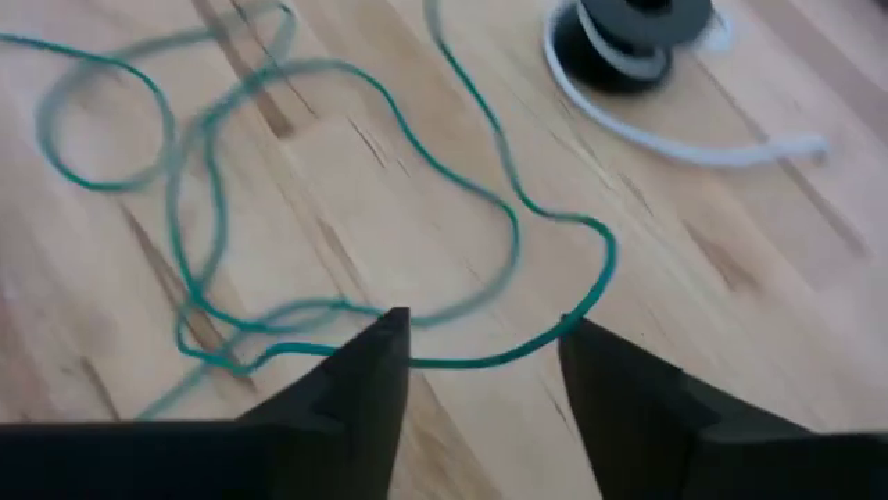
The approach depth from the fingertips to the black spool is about 12.7 cm.
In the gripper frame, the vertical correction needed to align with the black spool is 7.7 cm up.
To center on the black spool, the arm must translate right.
